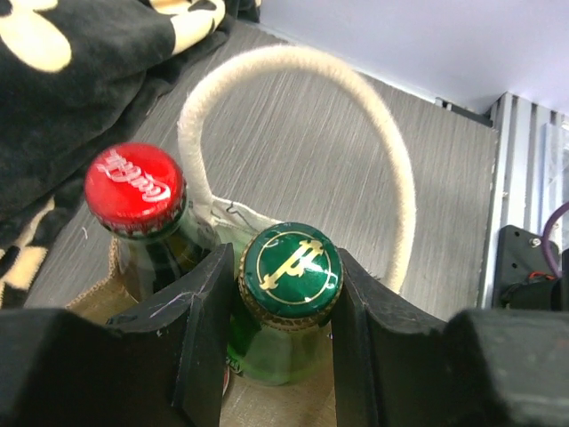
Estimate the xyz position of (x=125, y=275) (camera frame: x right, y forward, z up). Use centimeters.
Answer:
(-7.2, 15.7, -2.7)

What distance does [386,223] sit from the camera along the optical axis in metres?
0.38

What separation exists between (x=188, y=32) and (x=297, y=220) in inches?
8.80

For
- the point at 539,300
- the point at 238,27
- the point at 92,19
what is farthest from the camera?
the point at 238,27

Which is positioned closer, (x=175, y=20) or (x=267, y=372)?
(x=267, y=372)

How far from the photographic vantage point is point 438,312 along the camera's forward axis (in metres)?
0.36

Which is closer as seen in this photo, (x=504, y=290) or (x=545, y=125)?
(x=504, y=290)

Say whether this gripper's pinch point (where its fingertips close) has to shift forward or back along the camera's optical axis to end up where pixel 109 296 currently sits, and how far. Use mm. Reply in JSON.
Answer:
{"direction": "forward", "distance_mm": 37}

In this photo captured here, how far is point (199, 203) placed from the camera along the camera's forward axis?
19.0 centimetres

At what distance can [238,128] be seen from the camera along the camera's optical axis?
0.40 m

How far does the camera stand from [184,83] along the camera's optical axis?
40.5 centimetres

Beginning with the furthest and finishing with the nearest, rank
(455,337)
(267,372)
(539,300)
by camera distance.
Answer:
(539,300), (267,372), (455,337)

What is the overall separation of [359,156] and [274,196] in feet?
0.38

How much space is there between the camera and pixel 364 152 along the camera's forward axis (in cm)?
41.3

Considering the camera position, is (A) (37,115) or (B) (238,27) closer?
(A) (37,115)

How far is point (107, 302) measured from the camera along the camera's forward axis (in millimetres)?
189

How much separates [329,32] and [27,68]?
0.39 meters

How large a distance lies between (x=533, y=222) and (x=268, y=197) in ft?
1.06

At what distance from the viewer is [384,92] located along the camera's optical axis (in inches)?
17.84

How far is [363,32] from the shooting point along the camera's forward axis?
485 millimetres

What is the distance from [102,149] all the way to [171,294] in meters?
0.30

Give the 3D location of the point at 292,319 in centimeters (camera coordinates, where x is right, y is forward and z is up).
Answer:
(0.2, 10.0, -3.0)

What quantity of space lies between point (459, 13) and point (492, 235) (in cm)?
27.4

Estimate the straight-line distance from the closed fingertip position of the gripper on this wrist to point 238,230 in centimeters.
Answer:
6.9

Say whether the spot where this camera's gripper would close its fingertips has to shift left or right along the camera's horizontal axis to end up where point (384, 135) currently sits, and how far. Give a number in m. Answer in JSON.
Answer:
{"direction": "right", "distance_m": 0.044}

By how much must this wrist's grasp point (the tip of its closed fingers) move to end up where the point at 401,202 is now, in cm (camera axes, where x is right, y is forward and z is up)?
(5.5, 0.9, 2.3)

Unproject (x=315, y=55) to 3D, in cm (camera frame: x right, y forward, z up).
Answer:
(1.2, 13.4, 6.1)
